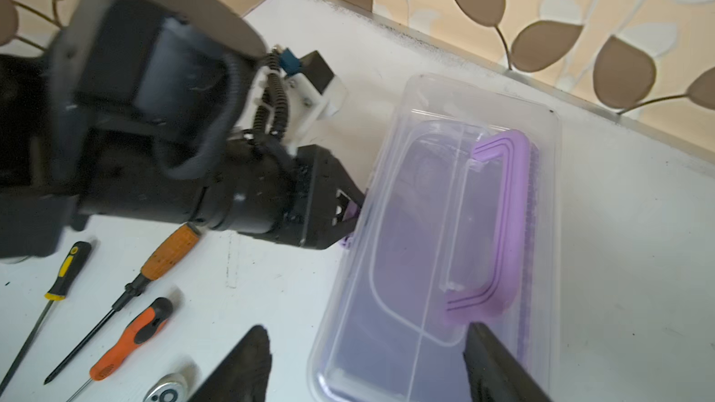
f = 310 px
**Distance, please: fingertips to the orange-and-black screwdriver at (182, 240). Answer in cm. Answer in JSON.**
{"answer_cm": 32.8}

